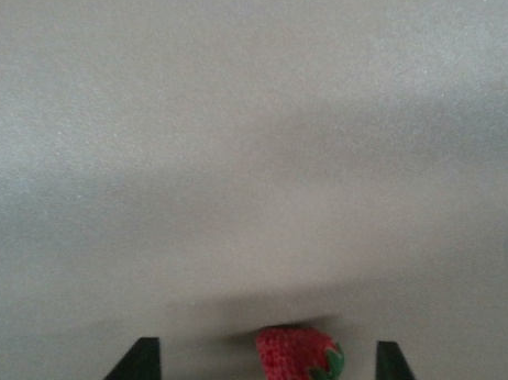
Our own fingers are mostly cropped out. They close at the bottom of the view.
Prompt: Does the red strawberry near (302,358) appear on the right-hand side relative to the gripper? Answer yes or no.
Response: Yes.

